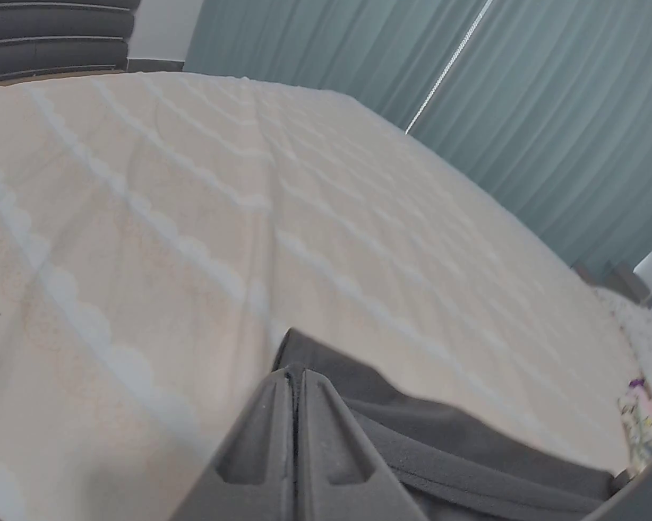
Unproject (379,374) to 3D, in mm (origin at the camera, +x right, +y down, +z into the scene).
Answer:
(33, 70, 164)

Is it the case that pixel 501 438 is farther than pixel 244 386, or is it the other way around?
pixel 501 438

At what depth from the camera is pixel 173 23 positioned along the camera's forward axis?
1304 mm

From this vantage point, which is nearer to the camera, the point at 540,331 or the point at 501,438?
the point at 501,438

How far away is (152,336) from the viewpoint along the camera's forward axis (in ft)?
0.385

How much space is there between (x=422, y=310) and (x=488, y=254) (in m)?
0.305

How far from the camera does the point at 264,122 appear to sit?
37.8 centimetres

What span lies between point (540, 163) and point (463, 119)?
48.4cm

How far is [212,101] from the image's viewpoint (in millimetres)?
352

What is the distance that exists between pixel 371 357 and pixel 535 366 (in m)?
0.257

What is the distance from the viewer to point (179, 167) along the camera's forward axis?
21.5 cm

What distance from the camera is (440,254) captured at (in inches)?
13.64

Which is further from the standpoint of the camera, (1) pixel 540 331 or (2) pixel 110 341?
(1) pixel 540 331

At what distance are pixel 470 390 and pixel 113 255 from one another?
0.899ft

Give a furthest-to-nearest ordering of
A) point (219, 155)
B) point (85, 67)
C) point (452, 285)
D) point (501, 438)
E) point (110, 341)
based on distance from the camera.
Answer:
point (85, 67) → point (452, 285) → point (219, 155) → point (501, 438) → point (110, 341)

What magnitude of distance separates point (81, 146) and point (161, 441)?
23.2cm

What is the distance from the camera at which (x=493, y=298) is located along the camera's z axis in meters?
0.347

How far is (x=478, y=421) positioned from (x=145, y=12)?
7.182 feet

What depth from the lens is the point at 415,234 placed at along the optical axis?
0.350 metres

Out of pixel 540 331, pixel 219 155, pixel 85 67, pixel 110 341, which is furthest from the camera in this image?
pixel 85 67

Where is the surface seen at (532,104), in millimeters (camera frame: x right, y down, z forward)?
(1074, -751, 1093)

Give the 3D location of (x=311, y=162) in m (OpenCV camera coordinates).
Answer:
(-0.018, -0.130, 0.353)

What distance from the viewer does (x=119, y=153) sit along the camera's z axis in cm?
18.6
